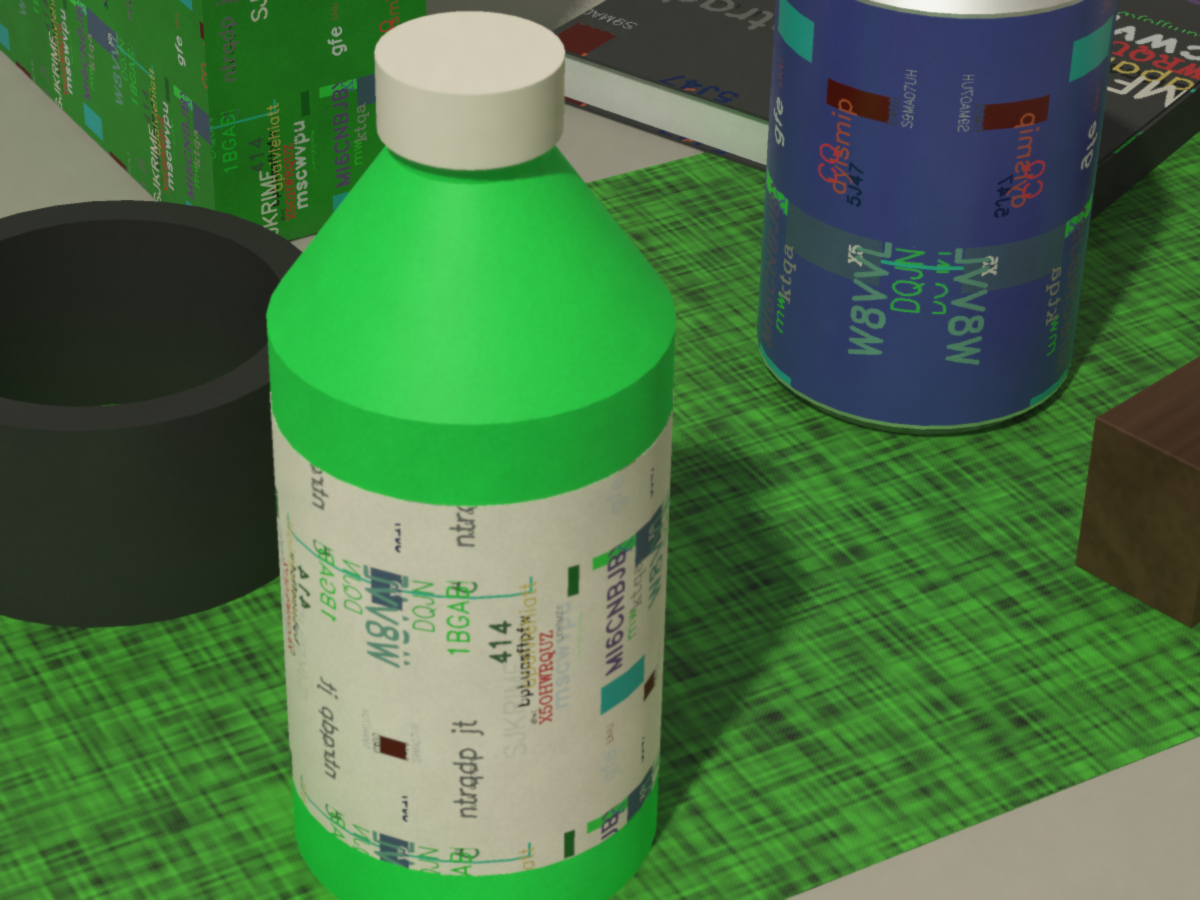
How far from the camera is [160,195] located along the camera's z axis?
0.727 metres

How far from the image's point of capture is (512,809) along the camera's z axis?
492 mm

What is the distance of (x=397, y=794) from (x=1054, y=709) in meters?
0.145

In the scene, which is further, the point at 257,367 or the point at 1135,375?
the point at 1135,375

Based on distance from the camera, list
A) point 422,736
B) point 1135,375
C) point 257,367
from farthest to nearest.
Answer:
point 1135,375, point 257,367, point 422,736

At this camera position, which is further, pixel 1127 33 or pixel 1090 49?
pixel 1127 33

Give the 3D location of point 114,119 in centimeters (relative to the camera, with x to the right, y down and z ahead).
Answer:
(-12.6, -8.6, 74.0)

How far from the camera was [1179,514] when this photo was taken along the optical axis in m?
0.577

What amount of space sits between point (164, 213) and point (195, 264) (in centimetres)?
1.3

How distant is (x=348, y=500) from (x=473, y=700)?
42 mm

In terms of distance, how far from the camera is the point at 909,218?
612 millimetres

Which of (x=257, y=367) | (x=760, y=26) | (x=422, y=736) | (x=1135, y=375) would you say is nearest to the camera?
(x=422, y=736)

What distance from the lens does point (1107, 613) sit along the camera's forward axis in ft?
1.940

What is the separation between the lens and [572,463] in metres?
0.456

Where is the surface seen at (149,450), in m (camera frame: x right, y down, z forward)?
(-0.089, 0.000, 0.560)

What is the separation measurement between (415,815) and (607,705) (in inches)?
1.52

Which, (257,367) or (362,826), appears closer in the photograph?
(362,826)

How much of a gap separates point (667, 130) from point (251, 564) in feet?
0.747

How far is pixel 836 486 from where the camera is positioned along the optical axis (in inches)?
24.74

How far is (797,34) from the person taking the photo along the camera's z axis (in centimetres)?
61.0

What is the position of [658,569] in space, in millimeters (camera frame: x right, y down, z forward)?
(10, 21, 490)

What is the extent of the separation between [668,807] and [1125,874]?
86 mm

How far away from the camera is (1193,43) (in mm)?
783
